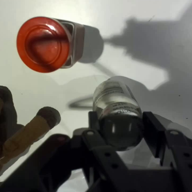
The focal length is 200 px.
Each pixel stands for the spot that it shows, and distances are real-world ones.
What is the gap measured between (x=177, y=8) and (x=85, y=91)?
0.153m

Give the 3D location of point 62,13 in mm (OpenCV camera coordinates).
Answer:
(-43, -105, 249)

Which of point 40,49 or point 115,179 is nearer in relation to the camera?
point 115,179

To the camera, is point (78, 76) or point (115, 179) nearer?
point (115, 179)

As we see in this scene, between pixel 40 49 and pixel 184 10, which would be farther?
pixel 184 10

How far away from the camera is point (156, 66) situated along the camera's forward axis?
10.32 inches

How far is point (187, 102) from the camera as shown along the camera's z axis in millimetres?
275

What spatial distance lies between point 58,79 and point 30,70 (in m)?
0.041

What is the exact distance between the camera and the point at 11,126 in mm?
302

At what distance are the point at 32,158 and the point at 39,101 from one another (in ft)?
0.649

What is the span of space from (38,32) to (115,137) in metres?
0.104

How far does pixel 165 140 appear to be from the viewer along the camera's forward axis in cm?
12.3

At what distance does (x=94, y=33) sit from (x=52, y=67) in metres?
0.115

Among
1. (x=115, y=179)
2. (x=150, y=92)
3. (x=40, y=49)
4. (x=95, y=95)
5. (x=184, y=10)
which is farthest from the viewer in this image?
(x=150, y=92)

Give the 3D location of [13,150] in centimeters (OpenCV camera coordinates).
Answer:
(-10.5, 6.9, 24.3)

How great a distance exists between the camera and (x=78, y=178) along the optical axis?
279 millimetres

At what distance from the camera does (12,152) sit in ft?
0.796

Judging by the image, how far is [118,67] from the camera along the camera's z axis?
0.871 ft

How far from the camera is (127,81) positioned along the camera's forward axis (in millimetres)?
271

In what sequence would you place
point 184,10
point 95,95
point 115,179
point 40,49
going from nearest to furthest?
point 115,179 < point 40,49 < point 95,95 < point 184,10

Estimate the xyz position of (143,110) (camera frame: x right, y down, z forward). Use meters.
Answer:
(0.067, 0.020, 0.283)

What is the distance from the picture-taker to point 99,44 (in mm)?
258
